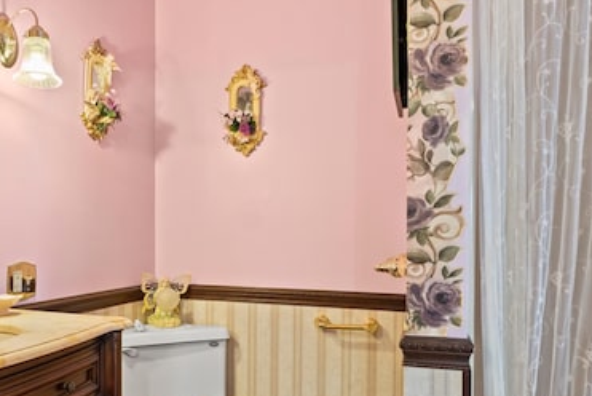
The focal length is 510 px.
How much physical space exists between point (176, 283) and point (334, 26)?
1.45 metres

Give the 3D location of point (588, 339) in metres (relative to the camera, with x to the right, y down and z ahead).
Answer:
(0.65, 0.33, 1.25)

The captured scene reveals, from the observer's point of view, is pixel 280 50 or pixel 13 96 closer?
pixel 13 96

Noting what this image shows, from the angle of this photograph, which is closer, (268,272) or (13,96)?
(13,96)

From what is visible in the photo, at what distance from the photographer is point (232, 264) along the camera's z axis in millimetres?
2558

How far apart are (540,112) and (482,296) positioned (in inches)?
17.4

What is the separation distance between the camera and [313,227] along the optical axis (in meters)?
2.47

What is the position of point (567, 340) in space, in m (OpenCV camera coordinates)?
(0.61, 0.33, 1.25)

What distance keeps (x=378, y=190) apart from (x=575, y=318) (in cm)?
122

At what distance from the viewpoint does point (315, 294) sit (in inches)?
95.5

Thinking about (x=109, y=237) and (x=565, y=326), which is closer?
(x=565, y=326)

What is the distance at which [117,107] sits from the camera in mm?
2350

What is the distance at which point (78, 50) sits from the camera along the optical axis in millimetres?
2130

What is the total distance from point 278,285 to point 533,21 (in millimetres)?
1565

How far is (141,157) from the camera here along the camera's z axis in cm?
257

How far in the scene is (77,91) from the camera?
210 centimetres

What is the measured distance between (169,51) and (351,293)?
61.6 inches

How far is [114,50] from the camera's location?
2385mm

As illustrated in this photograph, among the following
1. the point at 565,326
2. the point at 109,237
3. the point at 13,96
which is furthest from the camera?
the point at 109,237

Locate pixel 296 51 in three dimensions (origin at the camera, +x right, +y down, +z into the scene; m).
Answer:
(-0.02, -0.69, 2.56)

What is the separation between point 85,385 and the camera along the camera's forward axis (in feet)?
4.12

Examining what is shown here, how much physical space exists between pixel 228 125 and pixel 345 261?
0.87 metres

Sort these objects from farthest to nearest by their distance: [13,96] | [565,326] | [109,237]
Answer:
1. [109,237]
2. [13,96]
3. [565,326]
